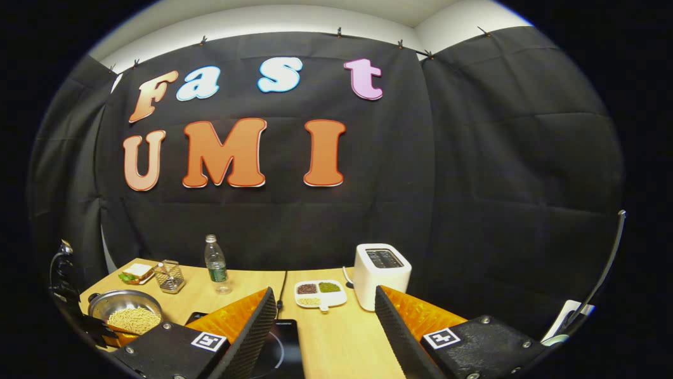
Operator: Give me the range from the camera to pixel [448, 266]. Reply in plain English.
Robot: Somewhere near 80 centimeters.
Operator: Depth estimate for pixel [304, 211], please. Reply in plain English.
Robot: I'd say 80 centimeters.
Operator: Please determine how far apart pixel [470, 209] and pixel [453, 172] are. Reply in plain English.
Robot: I get 22 centimeters.
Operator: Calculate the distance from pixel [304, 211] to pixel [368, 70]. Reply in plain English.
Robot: Approximately 84 centimeters.
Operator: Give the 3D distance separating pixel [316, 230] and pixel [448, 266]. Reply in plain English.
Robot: 67 centimeters
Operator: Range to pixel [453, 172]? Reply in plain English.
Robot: Pixel [453, 172] sits about 86 centimeters away.
